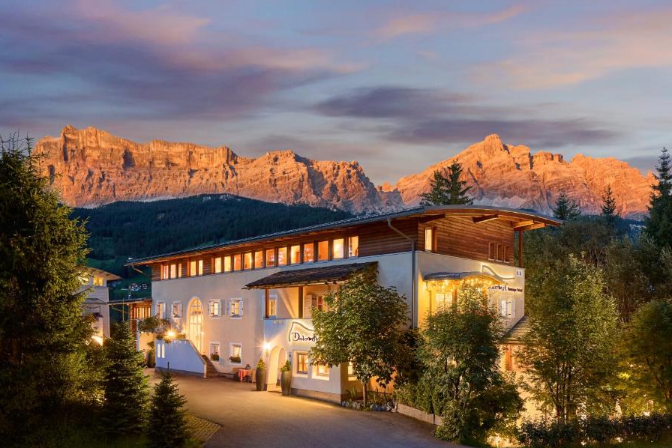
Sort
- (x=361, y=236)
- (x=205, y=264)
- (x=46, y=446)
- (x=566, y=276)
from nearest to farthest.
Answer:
(x=46, y=446) < (x=566, y=276) < (x=361, y=236) < (x=205, y=264)

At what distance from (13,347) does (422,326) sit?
16.8 metres

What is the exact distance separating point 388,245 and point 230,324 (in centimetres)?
1492

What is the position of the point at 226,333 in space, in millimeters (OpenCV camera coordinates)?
(-6787, 6742, 44158)

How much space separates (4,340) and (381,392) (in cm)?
1647

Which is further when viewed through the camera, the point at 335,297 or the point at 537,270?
the point at 537,270

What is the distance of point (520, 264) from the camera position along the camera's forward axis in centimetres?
3899

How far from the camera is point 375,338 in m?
29.2

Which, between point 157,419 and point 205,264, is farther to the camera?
point 205,264

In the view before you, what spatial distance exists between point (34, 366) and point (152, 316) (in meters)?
32.9

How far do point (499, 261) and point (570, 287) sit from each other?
1010 cm

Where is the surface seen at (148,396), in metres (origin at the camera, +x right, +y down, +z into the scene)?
(-5.36, 4.95, 20.49)

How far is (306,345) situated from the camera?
1310 inches

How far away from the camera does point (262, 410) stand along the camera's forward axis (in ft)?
92.0

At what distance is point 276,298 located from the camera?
3891 centimetres

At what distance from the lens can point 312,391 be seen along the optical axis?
32.8m

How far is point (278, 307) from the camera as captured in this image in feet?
124

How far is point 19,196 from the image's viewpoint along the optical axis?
19.6m

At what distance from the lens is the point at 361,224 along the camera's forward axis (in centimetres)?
3360

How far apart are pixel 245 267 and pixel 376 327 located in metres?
15.8

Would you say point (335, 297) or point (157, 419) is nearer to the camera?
point (157, 419)

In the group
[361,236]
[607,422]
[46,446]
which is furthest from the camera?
[361,236]

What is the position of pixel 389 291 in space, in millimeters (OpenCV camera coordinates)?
(2326, 2945, 31003)
